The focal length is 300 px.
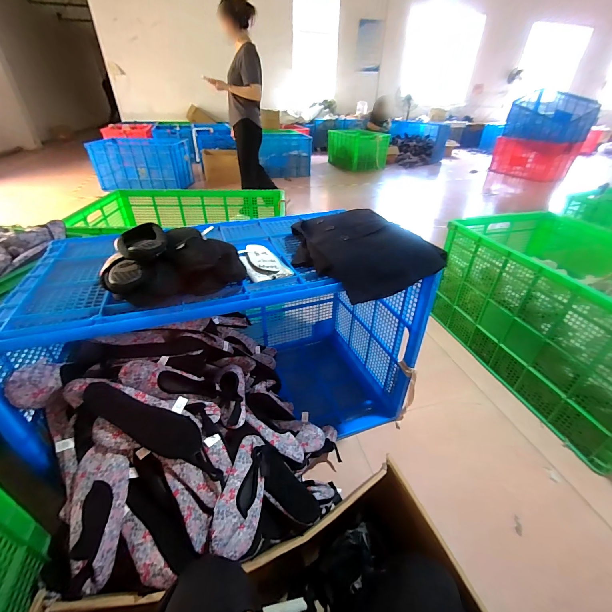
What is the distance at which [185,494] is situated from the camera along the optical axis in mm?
645

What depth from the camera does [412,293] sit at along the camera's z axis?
3.001ft

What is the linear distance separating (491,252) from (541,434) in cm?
73.9

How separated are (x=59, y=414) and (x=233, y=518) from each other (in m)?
0.47

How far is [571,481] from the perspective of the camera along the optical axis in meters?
0.97

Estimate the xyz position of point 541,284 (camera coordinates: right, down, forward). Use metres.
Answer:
(0.887, -0.081, 1.133)

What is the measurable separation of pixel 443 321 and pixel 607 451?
80.1 centimetres

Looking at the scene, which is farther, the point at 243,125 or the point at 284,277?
the point at 243,125

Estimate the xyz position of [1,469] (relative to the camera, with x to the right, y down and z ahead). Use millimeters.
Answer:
(-930, 500, 919)

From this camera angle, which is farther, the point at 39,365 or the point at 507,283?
the point at 507,283

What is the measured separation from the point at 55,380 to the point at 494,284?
60.53 inches

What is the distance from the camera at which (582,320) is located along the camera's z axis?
1025mm

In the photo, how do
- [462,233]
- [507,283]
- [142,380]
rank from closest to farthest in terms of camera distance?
1. [142,380]
2. [507,283]
3. [462,233]

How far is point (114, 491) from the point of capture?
0.61 meters

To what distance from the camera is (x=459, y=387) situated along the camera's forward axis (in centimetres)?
139.4

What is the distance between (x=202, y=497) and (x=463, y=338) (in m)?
1.36

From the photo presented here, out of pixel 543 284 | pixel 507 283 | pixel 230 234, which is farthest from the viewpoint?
pixel 507 283

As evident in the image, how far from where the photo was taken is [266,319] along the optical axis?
4.354 ft

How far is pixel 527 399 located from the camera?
1.22 metres

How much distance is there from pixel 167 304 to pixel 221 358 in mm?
458

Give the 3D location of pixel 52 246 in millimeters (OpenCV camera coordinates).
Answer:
(-733, -173, 872)

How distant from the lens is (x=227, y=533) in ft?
1.96

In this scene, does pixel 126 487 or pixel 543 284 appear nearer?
pixel 126 487
